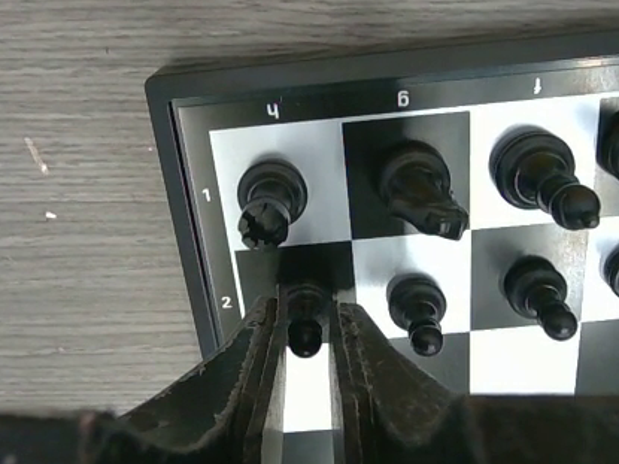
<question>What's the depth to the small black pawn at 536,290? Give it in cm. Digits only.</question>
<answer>15.1</answer>
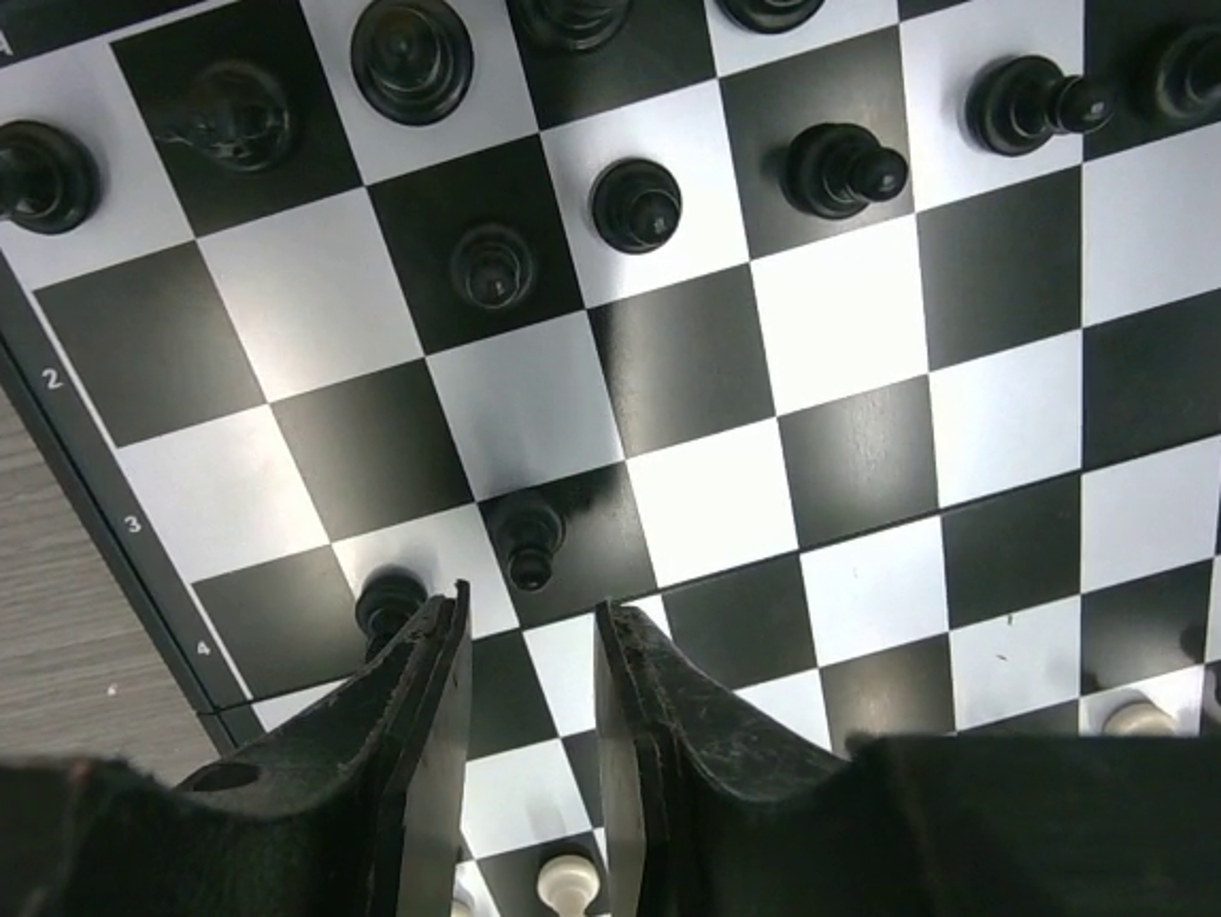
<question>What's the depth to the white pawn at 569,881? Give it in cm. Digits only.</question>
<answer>21.1</answer>
